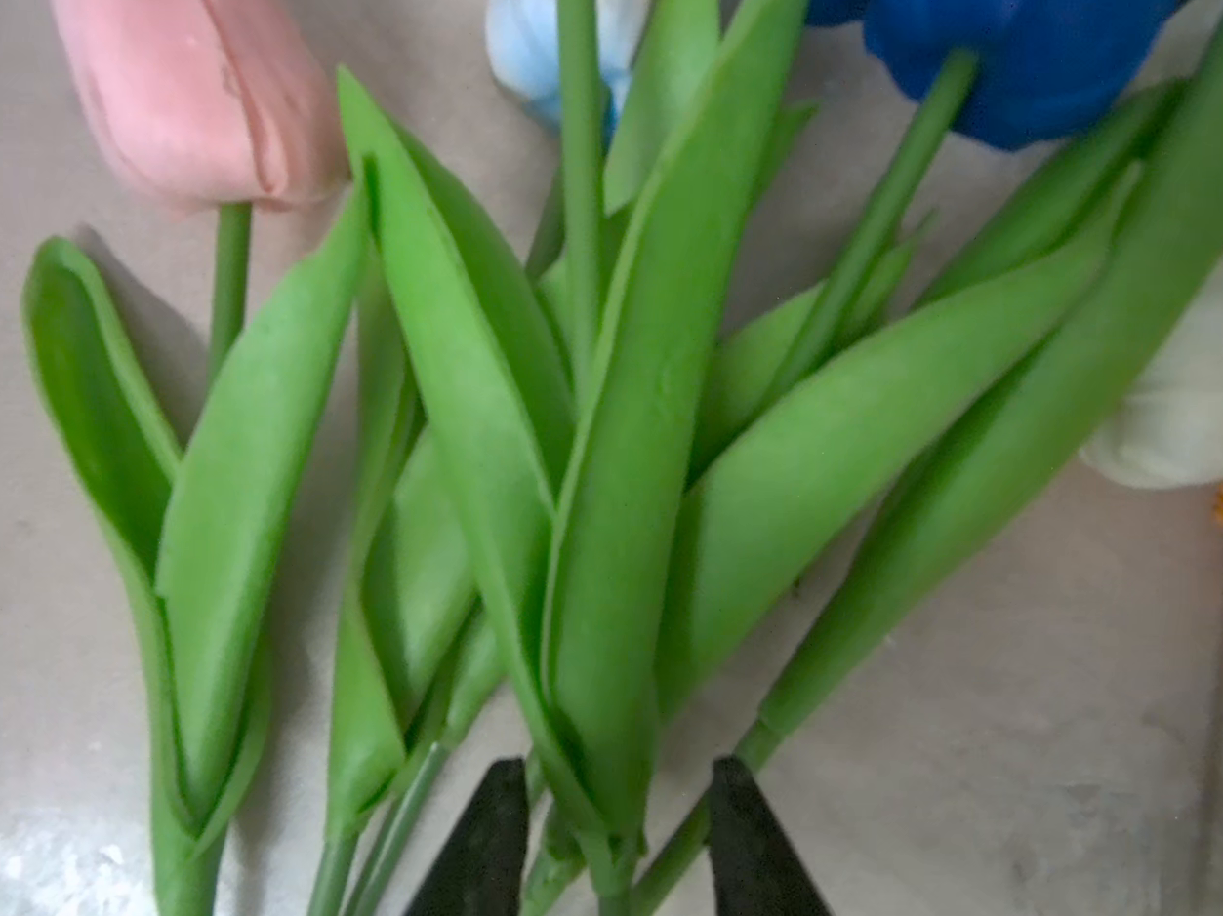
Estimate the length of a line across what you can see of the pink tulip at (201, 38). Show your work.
Actual size ≈ 3.1 cm
Endpoints: (72, 79), (287, 11)
Apparent size = √((287 − 72)² + (79 − 11)²) = 225 px
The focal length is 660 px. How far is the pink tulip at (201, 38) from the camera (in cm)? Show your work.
Distance from the camera = focal length × actual size / apparent size = 660 × 3.1 / 225 = 9.1 cm
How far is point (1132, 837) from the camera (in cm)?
12.1
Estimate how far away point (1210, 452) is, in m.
0.098
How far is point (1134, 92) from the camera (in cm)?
8.6
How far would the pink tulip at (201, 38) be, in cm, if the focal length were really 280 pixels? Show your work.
Distance from the camera = focal length × actual size / apparent size = 280 × 3.1 / 225 = 3.9 cm
